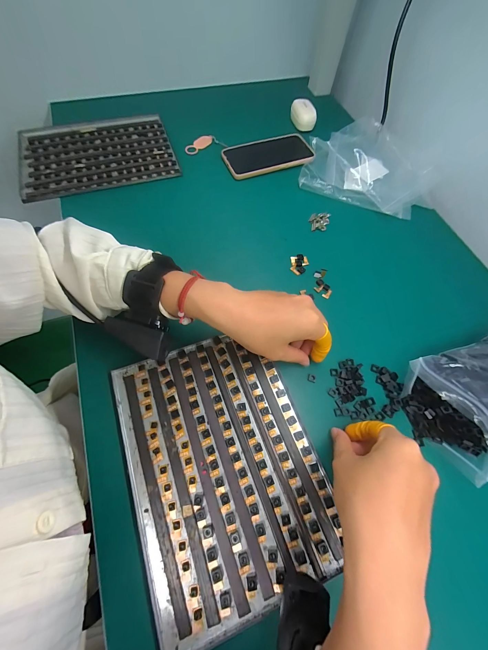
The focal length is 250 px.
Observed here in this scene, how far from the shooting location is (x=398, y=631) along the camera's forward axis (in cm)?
13.4

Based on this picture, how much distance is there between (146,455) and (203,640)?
0.489 feet

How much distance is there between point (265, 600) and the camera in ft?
0.70

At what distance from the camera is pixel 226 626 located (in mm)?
206

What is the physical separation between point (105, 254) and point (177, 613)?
31.9 centimetres

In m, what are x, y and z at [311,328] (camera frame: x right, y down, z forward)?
(0.065, 0.003, 0.238)

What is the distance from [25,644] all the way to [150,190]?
49.5 cm

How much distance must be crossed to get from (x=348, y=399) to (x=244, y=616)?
8.38 inches

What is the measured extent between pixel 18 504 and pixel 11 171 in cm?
72.7

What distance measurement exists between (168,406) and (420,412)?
0.925 ft

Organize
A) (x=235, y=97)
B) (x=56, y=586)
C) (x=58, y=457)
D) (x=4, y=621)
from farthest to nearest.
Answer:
(x=235, y=97) > (x=58, y=457) > (x=56, y=586) > (x=4, y=621)

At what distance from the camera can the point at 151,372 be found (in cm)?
28.9

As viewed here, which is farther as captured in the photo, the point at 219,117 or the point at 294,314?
the point at 219,117

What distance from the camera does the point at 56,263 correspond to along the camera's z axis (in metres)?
0.23

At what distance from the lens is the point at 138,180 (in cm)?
41.0

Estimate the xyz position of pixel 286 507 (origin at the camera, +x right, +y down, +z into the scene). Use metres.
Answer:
(0.041, 0.177, 0.242)

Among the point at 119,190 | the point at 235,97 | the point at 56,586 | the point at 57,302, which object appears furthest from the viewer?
the point at 235,97

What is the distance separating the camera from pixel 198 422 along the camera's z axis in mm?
269

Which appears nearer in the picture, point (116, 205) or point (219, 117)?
point (116, 205)

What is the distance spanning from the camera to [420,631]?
0.456ft

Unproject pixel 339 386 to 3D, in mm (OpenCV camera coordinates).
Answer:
(112, 72, 294)

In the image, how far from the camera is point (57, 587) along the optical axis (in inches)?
6.19

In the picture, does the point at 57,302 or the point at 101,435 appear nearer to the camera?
the point at 57,302
